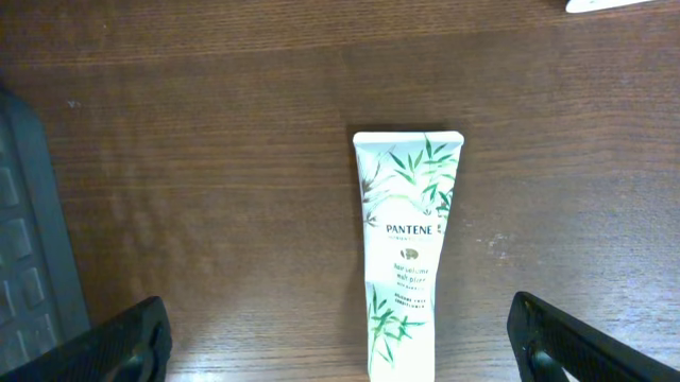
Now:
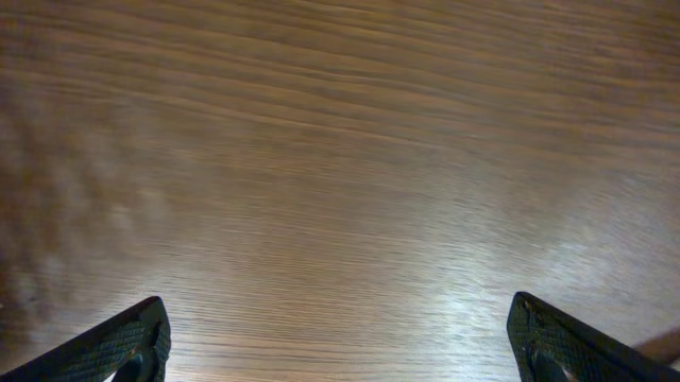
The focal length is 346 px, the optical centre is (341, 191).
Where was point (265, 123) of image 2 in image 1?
[283, 189]
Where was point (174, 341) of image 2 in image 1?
[242, 358]
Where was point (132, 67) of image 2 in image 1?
[209, 172]
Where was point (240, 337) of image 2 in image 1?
[288, 349]
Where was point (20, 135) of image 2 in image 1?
[151, 221]
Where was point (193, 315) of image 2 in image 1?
[254, 334]
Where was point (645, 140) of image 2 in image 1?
[521, 154]
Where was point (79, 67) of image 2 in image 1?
[182, 177]
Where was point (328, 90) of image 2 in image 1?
[316, 164]
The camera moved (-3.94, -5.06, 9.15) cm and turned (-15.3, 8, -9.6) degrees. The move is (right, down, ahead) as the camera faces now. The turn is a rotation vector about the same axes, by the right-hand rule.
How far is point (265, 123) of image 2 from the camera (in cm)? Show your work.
Same point in image 1: (283, 189)
Lens distortion: small
Without the rotation = (283, 189) rotated by (15.3, -8, 9.6) degrees = (237, 78)
Disparity in y = 78 - 123 = -45 px
Pixels from centre = 78 - 191 = -113 px
Depth = (focal length * move down - pixels from centre * move ahead) / disparity = (346 * (-5.06) - (-113) * 9.15) / (-45) = (-1750.76 - (-1033.95)) / (-45) = -716.81 / (-45) = 15.9 cm
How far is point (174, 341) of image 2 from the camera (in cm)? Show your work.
Same point in image 1: (242, 358)
Lens distortion: small
Without the rotation = (242, 358) rotated by (15.3, -8, 9.6) degrees = (179, 239)
Disparity in y = 239 - 341 = -102 px
Pixels from centre = 239 - 191 = 48 px
Depth = (focal length * move down - pixels from centre * move ahead) / disparity = (346 * (-5.06) - 48 * 9.15) / (-102) = (-1750.76 - 439.2) / (-102) = -2189.96 / (-102) = 21.5 cm
